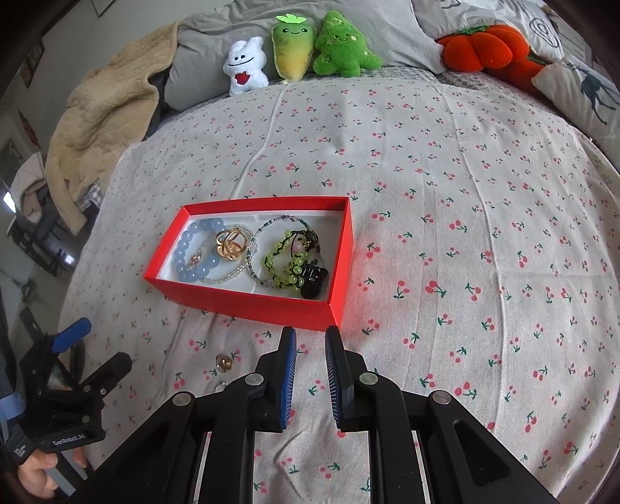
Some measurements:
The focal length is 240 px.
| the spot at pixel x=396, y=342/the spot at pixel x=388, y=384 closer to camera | the spot at pixel x=388, y=384 |
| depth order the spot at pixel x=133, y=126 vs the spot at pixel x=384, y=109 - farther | the spot at pixel x=133, y=126 |
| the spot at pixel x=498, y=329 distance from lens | 0.145 m |
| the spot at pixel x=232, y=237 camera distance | 0.203 m |
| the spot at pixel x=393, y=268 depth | 0.197 m |
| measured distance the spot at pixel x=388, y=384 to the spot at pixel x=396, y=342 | 0.099 m |
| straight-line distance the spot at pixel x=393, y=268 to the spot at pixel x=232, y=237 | 0.143 m |
